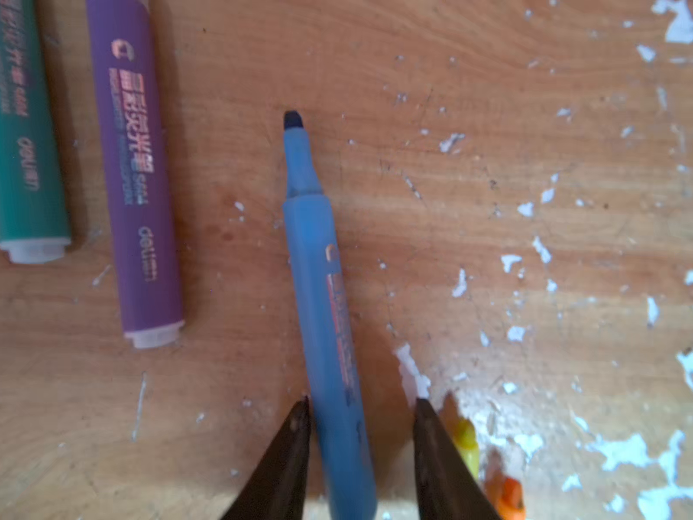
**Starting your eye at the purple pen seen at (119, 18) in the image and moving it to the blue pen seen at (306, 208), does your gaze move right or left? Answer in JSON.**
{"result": "right"}

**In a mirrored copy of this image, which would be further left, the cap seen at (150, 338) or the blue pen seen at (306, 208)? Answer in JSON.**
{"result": "the blue pen"}

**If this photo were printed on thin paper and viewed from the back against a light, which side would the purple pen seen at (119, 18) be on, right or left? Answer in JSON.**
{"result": "right"}

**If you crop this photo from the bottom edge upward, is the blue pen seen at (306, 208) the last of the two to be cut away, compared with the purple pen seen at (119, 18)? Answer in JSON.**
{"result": "no"}

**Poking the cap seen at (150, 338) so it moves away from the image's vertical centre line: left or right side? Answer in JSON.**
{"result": "right"}

